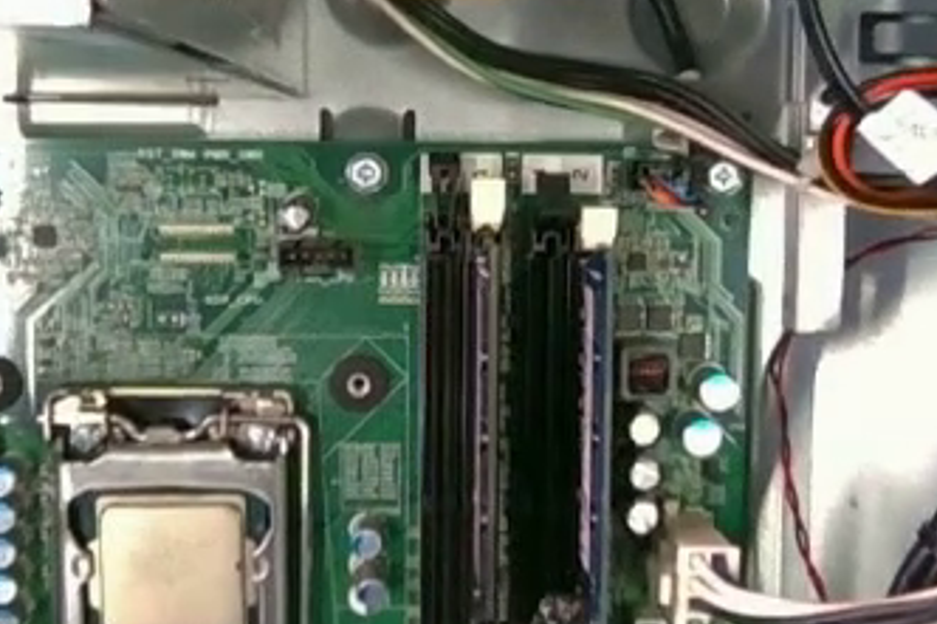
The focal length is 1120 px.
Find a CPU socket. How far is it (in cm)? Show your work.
Pixel: (176, 475)
Edges: (63, 547), (289, 547)
Apparent span = 289 − 63 = 226 px
Physical span ≈ 4.6 cm
Distance from the camera = focal length × physical span / apparent span = 1120 × 4.6 / 226 = 22.8 cm
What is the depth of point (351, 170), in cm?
22.7
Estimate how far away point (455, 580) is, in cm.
23.0
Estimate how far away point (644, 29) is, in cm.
23.8
